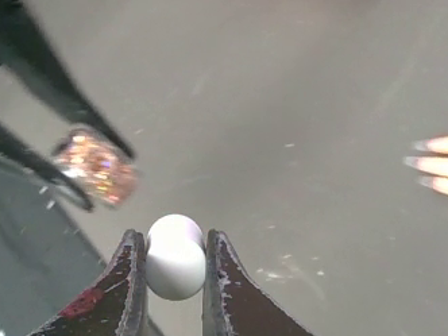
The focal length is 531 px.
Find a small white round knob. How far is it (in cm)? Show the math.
Position in the image: (175, 253)
Edge pixels: (146, 257), (204, 257)
Size in the image = 204 − 146 = 58 px
Real size ≈ 1.4 cm
Distance = focal length × real size ÷ size in the image = 531 × 1.4 ÷ 58 = 12.8 cm
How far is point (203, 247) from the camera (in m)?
0.128
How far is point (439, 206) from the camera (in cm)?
42.3
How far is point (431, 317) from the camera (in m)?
0.406
